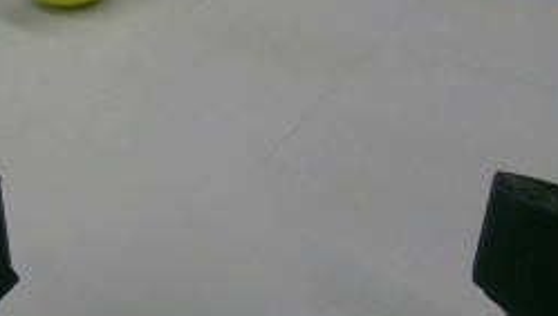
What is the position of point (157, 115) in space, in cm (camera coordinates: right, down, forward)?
(-5.7, -2.0, 22.2)

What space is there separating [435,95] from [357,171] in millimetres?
78

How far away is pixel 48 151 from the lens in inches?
7.68

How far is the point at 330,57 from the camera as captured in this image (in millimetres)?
279

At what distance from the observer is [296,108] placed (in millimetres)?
237

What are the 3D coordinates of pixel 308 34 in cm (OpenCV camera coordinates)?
(1.6, -7.3, 29.8)

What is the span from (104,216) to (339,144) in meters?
0.10

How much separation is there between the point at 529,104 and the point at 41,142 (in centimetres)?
23.1

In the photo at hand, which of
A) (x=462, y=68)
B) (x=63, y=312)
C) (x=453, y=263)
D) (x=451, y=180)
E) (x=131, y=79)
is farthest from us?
(x=462, y=68)

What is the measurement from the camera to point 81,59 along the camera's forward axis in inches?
10.08

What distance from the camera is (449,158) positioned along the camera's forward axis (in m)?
0.22

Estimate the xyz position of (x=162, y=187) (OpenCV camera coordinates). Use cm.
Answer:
(-4.6, 1.1, 18.6)

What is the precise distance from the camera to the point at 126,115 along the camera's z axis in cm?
22.0

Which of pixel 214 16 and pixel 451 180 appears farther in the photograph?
pixel 214 16

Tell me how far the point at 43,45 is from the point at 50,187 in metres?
0.12

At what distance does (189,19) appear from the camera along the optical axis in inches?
12.02

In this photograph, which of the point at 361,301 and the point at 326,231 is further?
the point at 326,231

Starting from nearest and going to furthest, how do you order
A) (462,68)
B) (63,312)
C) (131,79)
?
1. (63,312)
2. (131,79)
3. (462,68)

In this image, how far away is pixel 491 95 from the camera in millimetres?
262

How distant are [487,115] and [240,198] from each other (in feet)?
0.43

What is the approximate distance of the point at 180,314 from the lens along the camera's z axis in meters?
0.14

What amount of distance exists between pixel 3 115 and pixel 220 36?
5.18 inches

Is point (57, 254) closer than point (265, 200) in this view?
Yes
